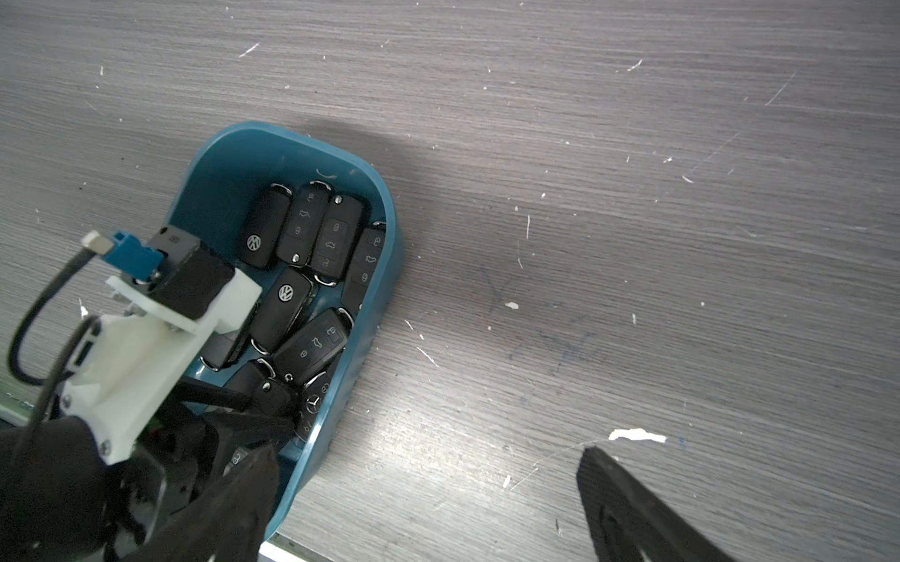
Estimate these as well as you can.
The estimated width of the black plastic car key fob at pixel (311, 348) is 3.2 cm.
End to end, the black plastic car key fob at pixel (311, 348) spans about 6.2 cm.
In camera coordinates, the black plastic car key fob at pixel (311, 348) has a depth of 23.7 cm.
